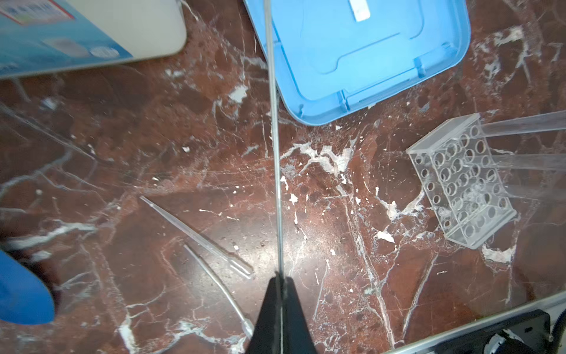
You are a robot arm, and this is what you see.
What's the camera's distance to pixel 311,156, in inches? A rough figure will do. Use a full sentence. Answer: The estimated depth of pixel 311,156 from the camera is 9 inches.
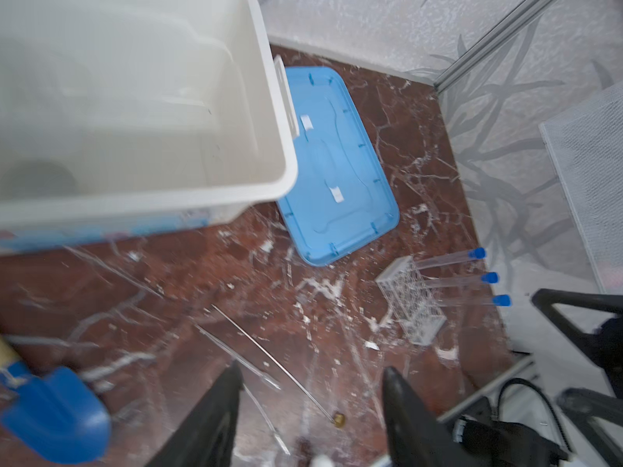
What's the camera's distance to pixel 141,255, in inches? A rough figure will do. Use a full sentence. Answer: The estimated depth of pixel 141,255 from the camera is 13 inches.
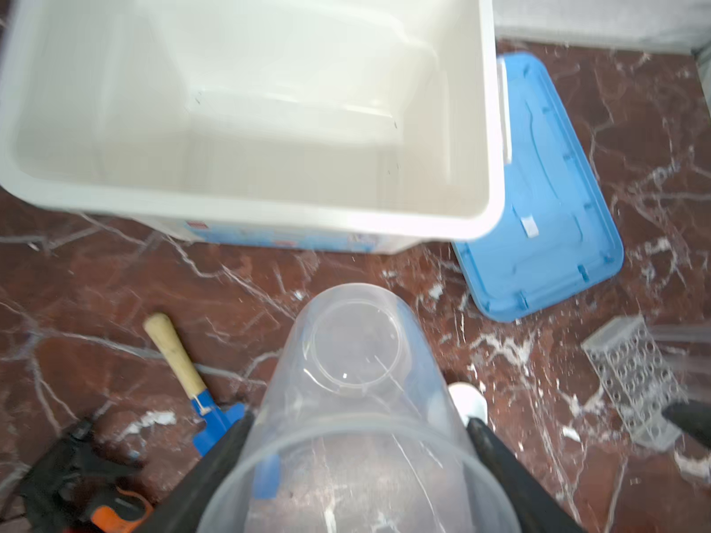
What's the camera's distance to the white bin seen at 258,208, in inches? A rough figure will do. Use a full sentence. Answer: The estimated depth of the white bin seen at 258,208 from the camera is 8 inches.
